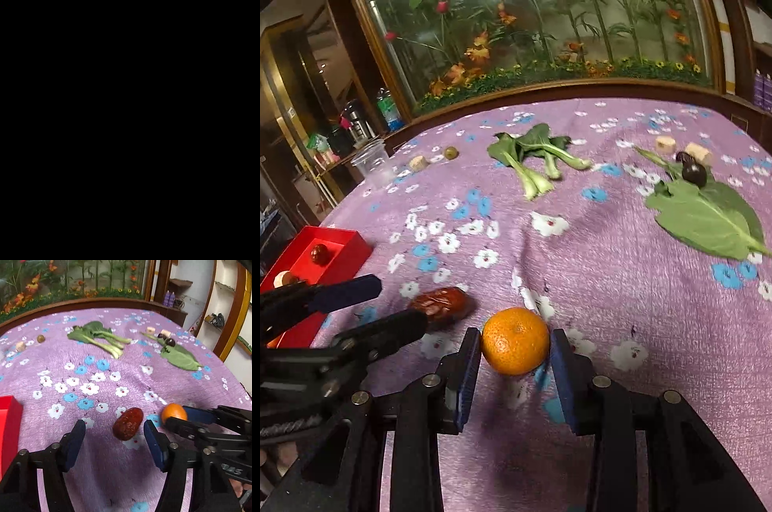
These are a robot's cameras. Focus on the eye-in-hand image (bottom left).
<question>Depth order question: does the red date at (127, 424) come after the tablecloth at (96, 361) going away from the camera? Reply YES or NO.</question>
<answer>NO</answer>
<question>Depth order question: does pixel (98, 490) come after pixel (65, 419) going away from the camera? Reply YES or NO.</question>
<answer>NO</answer>
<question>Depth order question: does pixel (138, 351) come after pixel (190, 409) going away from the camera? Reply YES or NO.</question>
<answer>YES</answer>
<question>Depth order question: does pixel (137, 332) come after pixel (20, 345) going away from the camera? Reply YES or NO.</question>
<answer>YES</answer>
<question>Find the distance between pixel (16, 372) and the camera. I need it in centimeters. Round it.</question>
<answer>Approximately 17cm</answer>
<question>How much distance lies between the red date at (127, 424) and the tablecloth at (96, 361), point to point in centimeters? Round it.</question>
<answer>Approximately 12cm</answer>
